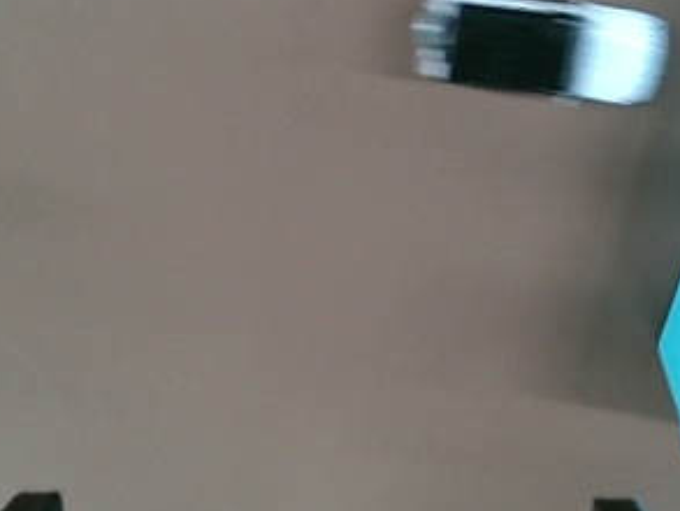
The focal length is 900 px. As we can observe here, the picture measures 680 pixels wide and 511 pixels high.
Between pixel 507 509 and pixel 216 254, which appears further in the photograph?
pixel 507 509

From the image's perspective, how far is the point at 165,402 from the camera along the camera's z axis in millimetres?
542

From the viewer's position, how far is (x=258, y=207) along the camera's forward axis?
0.49 meters

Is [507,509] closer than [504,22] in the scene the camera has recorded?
No

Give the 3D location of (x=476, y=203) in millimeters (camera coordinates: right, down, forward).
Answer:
(74, -28, 481)

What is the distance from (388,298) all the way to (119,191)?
0.519ft

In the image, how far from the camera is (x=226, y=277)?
0.51m

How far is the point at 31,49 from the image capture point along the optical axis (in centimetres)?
46.8

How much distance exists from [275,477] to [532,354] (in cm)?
17.3

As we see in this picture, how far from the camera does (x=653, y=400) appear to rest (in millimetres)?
519

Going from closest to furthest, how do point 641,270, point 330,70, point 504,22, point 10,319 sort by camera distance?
point 504,22
point 330,70
point 641,270
point 10,319

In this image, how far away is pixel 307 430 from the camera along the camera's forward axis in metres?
0.54

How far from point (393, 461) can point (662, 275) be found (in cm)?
19.2

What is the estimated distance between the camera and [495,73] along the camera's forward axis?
1.308 feet

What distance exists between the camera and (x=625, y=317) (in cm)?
50.1

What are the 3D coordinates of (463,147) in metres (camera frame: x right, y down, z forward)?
(0.065, -0.057, 0.470)

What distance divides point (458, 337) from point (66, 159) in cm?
23.7

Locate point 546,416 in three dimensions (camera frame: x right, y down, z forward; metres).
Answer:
(0.121, 0.094, 0.528)

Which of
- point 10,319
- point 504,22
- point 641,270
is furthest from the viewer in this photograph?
point 10,319

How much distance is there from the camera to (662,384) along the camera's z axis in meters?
0.52

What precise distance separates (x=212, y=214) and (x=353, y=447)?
0.539 feet

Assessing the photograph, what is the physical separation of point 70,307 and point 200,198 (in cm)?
10.3
